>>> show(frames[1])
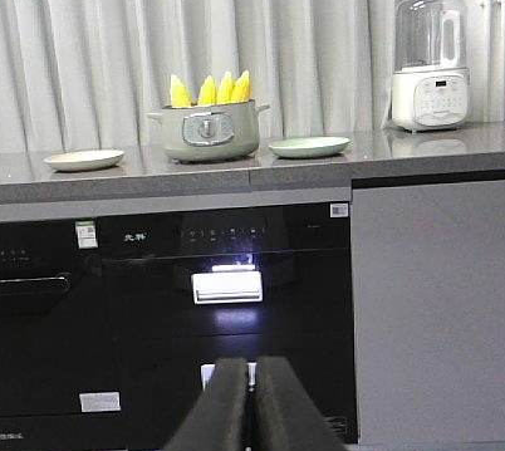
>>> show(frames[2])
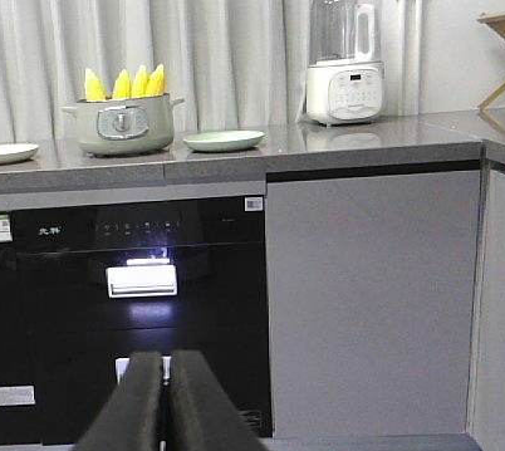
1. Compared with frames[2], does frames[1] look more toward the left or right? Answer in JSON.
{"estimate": "left"}
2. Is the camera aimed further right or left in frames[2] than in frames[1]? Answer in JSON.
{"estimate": "right"}
